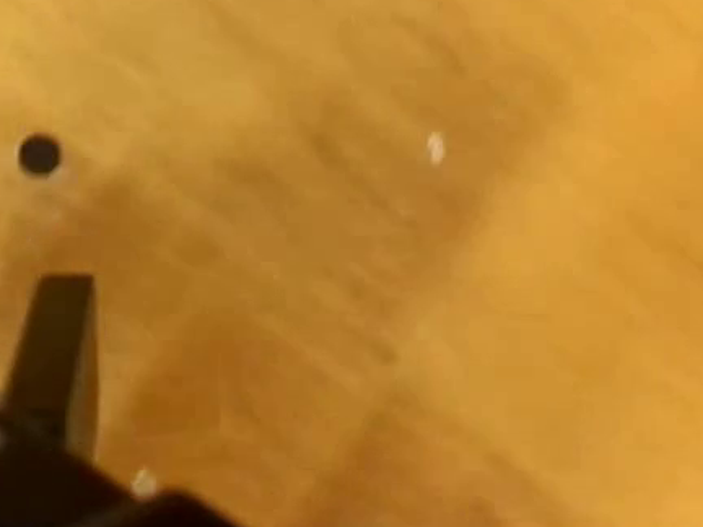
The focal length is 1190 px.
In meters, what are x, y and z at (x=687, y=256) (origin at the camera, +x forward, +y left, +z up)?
(0.275, -0.073, 0.002)

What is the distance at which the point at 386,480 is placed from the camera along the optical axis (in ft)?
0.866

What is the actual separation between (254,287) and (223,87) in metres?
0.043

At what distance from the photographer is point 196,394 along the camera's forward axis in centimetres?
25.5

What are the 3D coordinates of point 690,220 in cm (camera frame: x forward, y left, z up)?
(27.4, -7.4, 1.0)

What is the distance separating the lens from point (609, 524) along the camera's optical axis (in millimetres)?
274

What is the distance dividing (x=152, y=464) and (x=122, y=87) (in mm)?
81

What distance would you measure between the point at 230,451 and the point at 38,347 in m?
0.130

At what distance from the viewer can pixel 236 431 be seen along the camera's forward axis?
25.7cm

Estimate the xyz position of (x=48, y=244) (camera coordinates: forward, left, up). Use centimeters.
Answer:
(24.7, 6.4, 0.4)

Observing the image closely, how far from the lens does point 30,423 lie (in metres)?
0.115

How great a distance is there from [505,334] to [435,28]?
0.068 meters

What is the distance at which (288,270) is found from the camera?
0.845ft

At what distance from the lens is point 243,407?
257 mm

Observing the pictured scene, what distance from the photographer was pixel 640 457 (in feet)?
0.902

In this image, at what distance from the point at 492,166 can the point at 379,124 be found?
2.6cm

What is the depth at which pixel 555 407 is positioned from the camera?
27.1 centimetres

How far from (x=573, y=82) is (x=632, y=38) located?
1.6 cm
